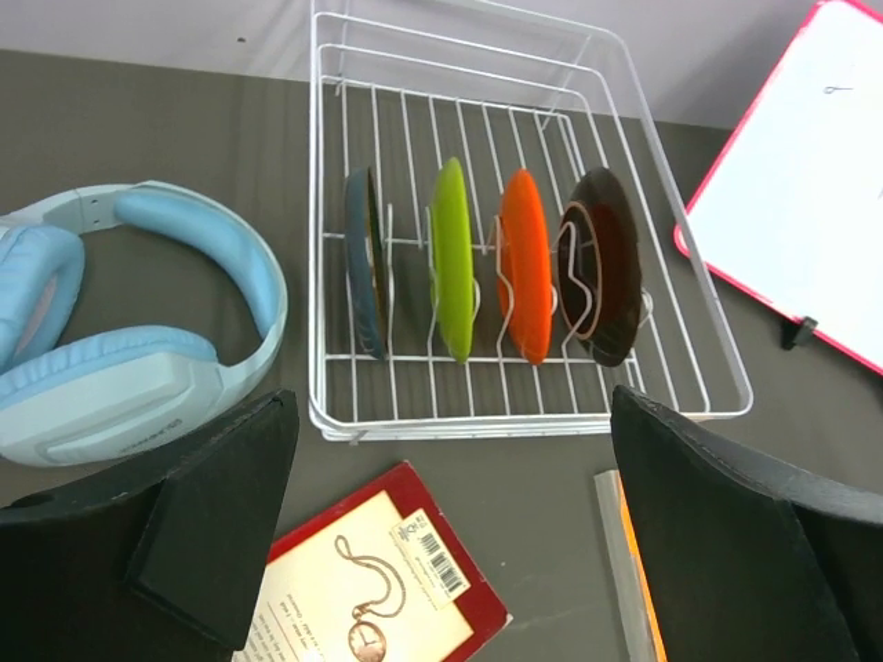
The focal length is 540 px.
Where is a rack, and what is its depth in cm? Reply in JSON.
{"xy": [403, 99], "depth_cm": 56.3}
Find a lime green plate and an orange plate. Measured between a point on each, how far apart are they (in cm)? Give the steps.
Lime green plate: at (451, 233), depth ≈ 33.1 cm
Orange plate: at (526, 268), depth ≈ 35.3 cm
Difference in the image plane ≈ 5.2 cm
Depth difference = 35.3 − 33.1 = 2.2 cm
Total distance = √(difference in the image plane² + depth difference²) = √(5.2² + 2.2²) = 5.6 cm
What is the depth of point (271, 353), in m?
0.362
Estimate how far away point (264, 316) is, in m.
0.385
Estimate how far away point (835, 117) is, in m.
0.550
